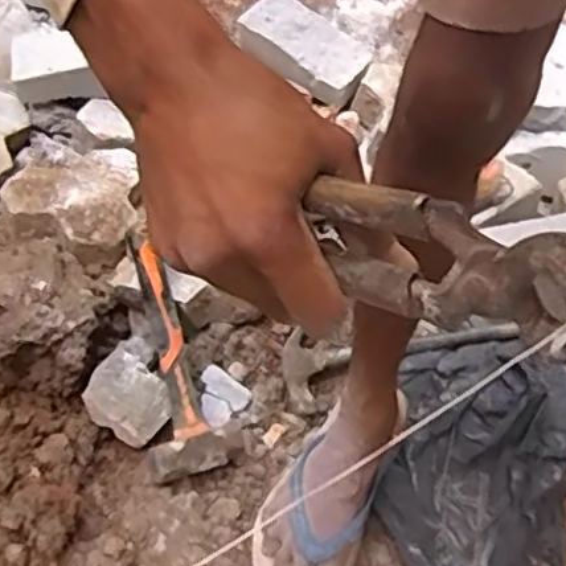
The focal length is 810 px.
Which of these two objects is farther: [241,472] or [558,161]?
[558,161]

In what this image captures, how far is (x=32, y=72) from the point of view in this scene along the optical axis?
1.11m

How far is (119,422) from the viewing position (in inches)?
34.84

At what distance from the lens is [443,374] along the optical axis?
0.95 m

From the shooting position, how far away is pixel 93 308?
36.47 inches

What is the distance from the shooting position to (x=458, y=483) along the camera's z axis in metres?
0.90

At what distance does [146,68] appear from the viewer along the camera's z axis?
1.063 feet

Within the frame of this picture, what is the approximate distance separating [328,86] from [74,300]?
53.2cm

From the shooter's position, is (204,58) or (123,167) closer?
(204,58)

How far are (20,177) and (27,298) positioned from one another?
0.27 metres

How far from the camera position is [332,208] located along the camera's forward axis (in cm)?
31.1

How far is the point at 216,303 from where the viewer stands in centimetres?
96.7

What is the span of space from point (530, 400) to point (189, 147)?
0.71 metres

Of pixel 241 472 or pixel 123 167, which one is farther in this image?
pixel 123 167

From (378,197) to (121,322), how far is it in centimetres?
74.0

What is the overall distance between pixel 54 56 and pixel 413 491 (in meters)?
0.79

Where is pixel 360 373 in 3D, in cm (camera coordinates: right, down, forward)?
(7.9, 9.2, 83.9)

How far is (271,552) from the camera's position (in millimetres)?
850

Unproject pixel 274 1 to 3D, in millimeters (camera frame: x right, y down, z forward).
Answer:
(-14, -454, 1273)

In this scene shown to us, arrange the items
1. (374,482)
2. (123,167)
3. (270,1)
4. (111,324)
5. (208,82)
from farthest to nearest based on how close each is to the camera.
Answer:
(270,1) → (123,167) → (111,324) → (374,482) → (208,82)

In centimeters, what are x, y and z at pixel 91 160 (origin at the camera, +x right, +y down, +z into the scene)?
(-26.6, -17.0, 110.9)

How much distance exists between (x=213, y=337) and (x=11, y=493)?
27.9 centimetres

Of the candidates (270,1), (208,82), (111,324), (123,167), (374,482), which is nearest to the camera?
(208,82)
